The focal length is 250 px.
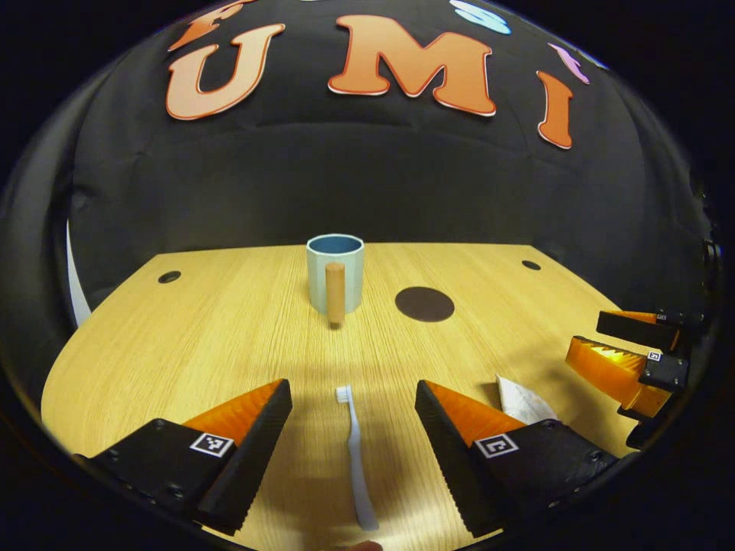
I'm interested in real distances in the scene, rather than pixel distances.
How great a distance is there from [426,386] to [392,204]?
440 millimetres

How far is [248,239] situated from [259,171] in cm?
16.9

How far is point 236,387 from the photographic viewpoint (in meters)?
0.196

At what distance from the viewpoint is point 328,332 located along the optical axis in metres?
0.286

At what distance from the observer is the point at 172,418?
14.0 cm

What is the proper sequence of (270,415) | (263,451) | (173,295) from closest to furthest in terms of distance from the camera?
1. (263,451)
2. (270,415)
3. (173,295)

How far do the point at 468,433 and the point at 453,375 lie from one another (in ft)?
0.541

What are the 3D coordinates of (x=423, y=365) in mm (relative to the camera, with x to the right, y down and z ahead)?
(62, 110, 246)

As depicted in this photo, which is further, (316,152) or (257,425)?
(316,152)

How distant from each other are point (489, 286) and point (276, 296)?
0.358 meters

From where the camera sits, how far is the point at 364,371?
236 millimetres

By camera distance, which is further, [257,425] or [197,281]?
[197,281]

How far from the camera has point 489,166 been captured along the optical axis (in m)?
0.454

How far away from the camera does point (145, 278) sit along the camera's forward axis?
0.358 meters

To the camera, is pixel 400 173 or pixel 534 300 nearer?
pixel 534 300

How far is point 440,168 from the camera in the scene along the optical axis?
47.3 centimetres

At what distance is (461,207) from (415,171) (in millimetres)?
141

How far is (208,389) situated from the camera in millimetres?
185

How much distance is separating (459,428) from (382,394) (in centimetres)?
13.7

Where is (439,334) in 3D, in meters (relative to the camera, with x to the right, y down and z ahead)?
(0.091, 0.084, 0.291)

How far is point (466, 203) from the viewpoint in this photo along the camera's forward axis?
20.09 inches

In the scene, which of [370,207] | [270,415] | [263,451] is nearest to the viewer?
[263,451]

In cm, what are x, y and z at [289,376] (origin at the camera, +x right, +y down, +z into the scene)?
(-7.9, 11.7, 22.1)
